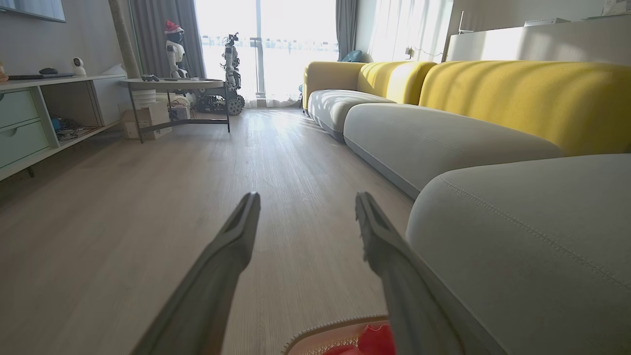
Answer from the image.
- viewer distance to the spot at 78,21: 183.9 cm.
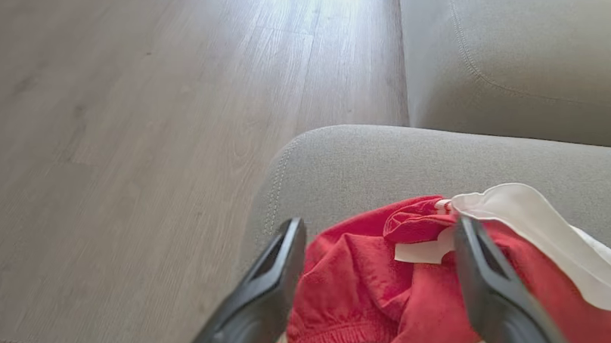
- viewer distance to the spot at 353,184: 36.9 cm.
